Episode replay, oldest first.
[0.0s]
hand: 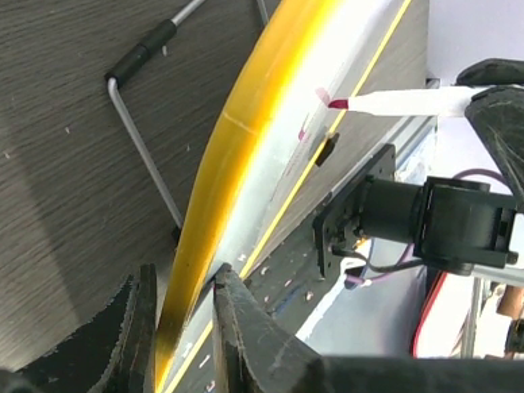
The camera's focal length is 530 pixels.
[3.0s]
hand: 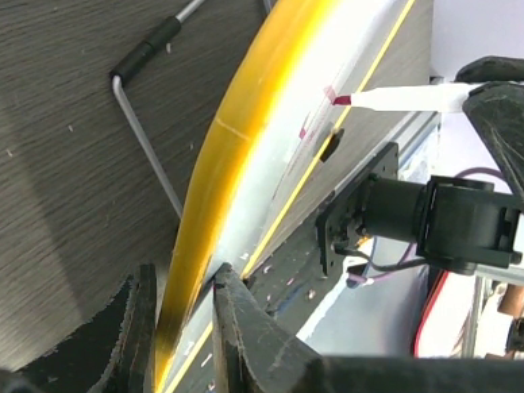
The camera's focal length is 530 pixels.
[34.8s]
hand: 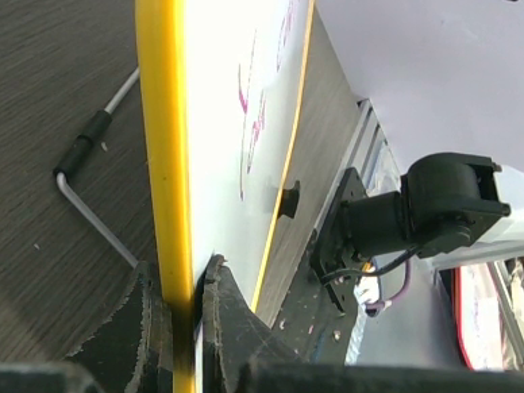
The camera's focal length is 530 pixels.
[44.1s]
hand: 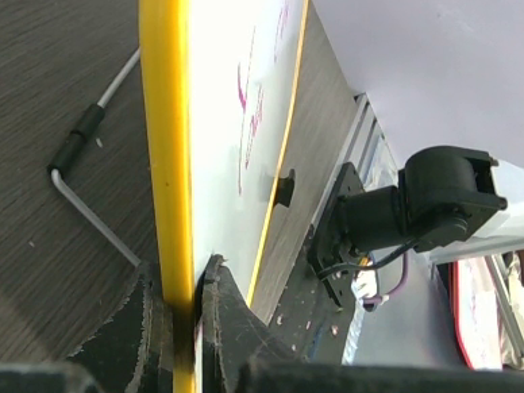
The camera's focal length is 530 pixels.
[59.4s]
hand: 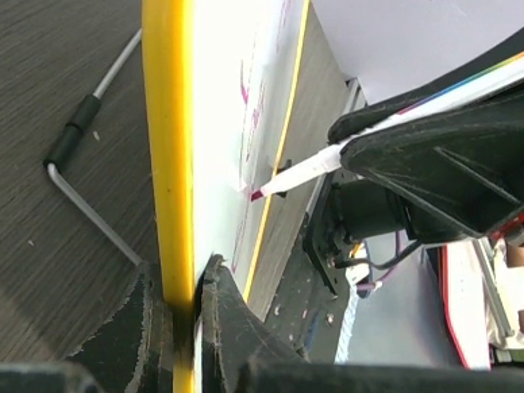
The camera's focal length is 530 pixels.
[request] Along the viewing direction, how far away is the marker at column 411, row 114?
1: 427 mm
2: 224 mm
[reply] 2: 224 mm
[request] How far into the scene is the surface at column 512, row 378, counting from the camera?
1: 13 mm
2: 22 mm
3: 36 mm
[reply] 3: 36 mm
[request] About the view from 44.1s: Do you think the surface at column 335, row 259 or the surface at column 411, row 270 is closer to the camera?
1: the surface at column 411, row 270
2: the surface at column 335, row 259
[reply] 2: the surface at column 335, row 259
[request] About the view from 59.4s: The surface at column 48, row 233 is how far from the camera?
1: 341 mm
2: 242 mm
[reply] 2: 242 mm
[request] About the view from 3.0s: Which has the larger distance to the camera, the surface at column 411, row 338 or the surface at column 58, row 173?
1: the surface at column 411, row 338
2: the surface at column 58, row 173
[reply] 1: the surface at column 411, row 338
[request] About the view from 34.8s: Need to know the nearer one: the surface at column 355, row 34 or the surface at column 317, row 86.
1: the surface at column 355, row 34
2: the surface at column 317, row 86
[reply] 2: the surface at column 317, row 86
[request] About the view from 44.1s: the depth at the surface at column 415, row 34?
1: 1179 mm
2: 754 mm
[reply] 2: 754 mm
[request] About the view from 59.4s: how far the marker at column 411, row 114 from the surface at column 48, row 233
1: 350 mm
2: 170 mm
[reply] 2: 170 mm
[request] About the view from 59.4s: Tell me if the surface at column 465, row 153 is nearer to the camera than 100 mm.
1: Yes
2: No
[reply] 2: No
